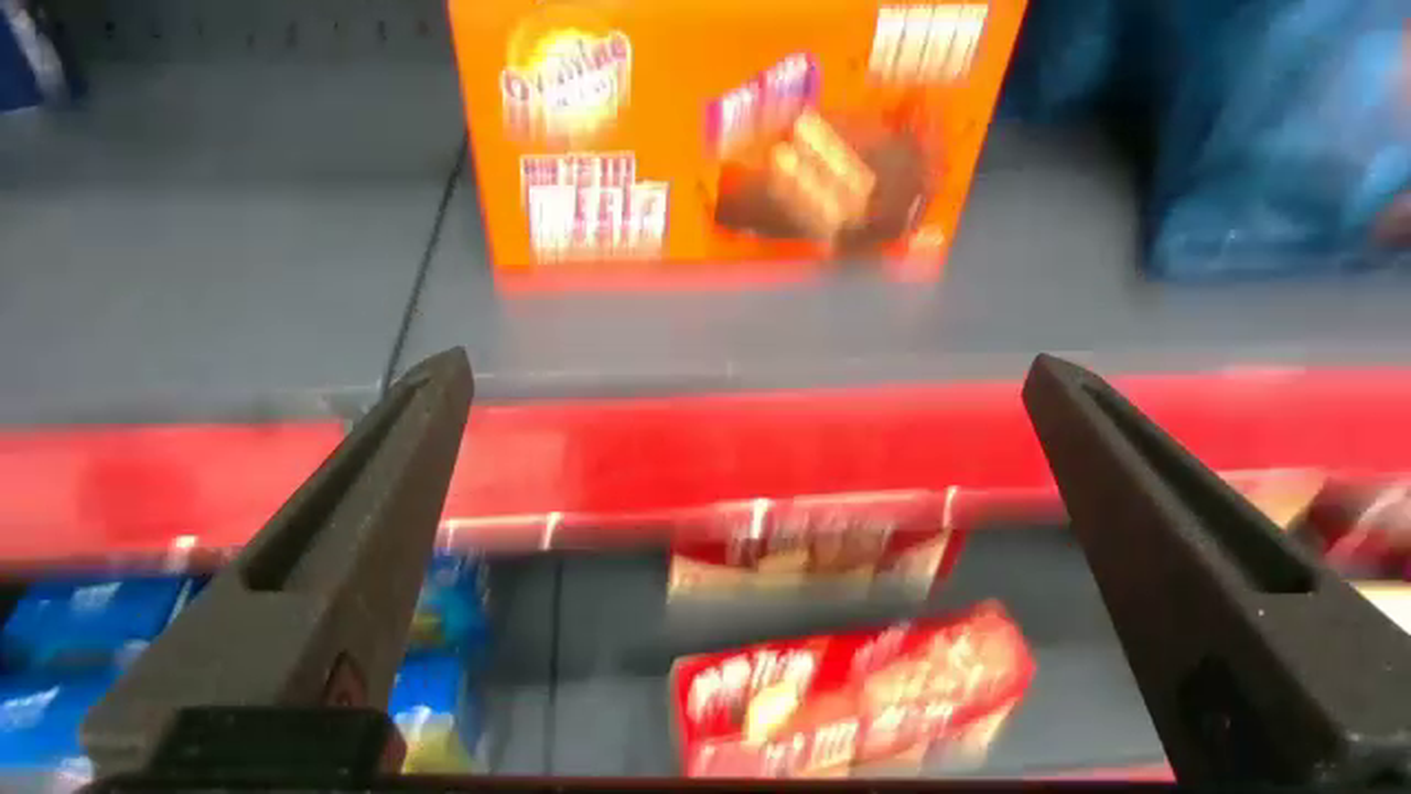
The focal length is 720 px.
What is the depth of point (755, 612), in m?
0.629
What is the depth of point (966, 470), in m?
0.255
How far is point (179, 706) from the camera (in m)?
0.061
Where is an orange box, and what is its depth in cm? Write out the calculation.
Position in the image: (708, 131)
Opposite edges: (472, 141), (982, 141)
Size in pixels = 982 - 472 = 510 px
Real size ~ 18.4 cm
Depth = focal length * real size / size in pixels = 720 * 18.4 / 510 = 26.0 cm
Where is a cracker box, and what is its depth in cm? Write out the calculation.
Position in the image: (834, 704)
Opposite edges: (677, 735), (1032, 671)
Size in pixels = sqrt((1032 - 677)**2 + (735 - 671)**2) = 361 px
Real size ~ 25.1 cm
Depth = focal length * real size / size in pixels = 720 * 25.1 / 361 = 50.1 cm
